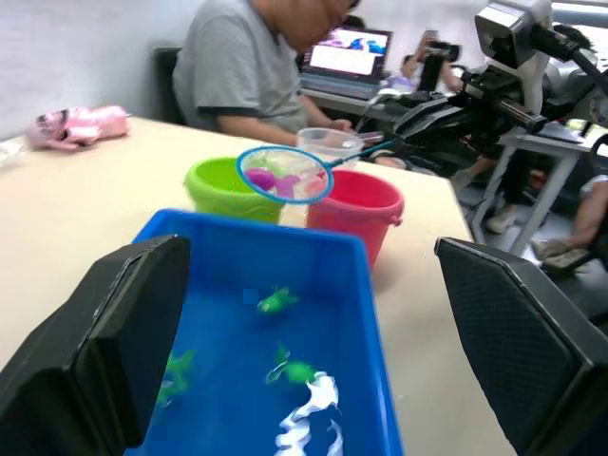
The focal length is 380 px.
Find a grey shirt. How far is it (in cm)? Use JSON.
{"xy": [235, 70], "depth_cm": 89.9}
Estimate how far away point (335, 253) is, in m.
0.337
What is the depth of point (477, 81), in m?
0.303
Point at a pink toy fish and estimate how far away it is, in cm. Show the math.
Position in the image: (72, 128)
Edges: (29, 139), (127, 116)
Size in pixels = √((127 - 29)² + (139 - 116)²) = 101 px
Real size ≈ 16.9 cm
Distance = focal length · real size / size in pixels = 380 · 16.9 / 101 = 63.6 cm
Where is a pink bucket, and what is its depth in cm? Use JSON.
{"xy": [364, 204], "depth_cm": 38.9}
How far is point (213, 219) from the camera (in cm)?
33.2
